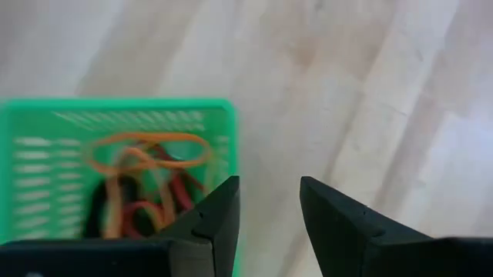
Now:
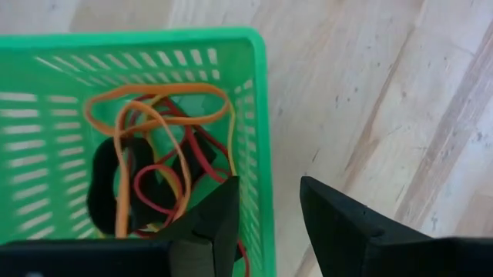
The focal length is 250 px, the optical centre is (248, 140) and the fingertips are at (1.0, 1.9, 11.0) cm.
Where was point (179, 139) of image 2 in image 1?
[165, 180]
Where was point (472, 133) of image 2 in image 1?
[414, 181]
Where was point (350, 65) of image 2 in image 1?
[311, 123]
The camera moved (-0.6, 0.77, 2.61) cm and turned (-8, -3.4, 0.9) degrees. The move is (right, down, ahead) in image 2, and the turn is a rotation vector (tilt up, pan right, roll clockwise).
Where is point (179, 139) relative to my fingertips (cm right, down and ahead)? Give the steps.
Match in image 1: (165, 180)
Lens distortion: small
With the camera's turn undone = (165, 180) rotated by (8, 3.4, -0.9) degrees = (182, 146)
Disparity in y = 146 − 139 = 7 px, too small to triangulate
Depth ≈ 14.7 cm
Right of the camera = (x − centre x) × depth / focal length = (179 − 248) × 14.7 / 250 = -4.1 cm
Down from the camera = (y − centre y) × depth / focal length = (139 − 140) × 14.7 / 250 = -0.1 cm
From the fingertips = (right, down, depth) − fingertips = (-4.1, -0.1, 14.7) − (1.0, 1.9, 11.0) = (-5.1, -2.0, 3.7) cm
Between the fingers? no
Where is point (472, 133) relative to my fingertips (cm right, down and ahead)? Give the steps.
Match in image 1: (414, 181)
Lens distortion: small
With the camera's turn undone = (414, 181) rotated by (8, 3.4, -0.9) degrees = (434, 144)
Disparity in x = 434 − 472 = -38 px
Pixels from centre = 434 − 248 = 186 px
Depth = (focal length × move right − pixels from centre × move ahead) / disparity = (250 × (-0.6) − 186 × 2.61) / (-38) = (-150 − 485.46) / (-38) = -635.46 / (-38) = 16.7 cm
Right of the camera ≈ 15.2 cm
Down from the camera ≈ -0.5 cm
From the fingertips = (right, down, depth) − fingertips = (15.2, -0.5, 16.7) − (1.0, 1.9, 11.0) = (14.2, -2.4, 5.7) cm
Between the fingers? no
